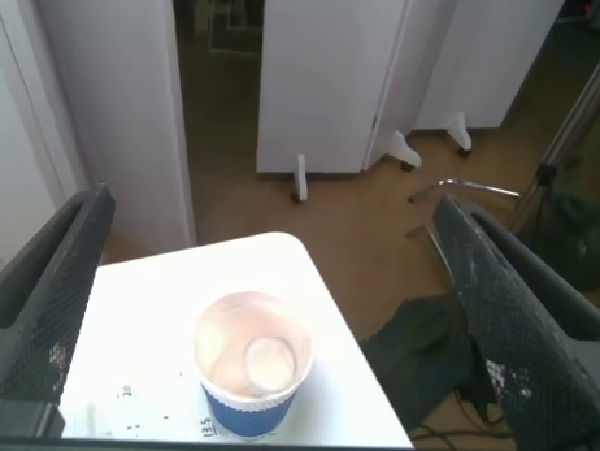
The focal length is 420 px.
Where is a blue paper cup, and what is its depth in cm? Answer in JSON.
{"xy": [255, 346], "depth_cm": 25.1}
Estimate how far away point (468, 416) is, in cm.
96.3
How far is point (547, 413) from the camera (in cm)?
7.4
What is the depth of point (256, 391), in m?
0.237
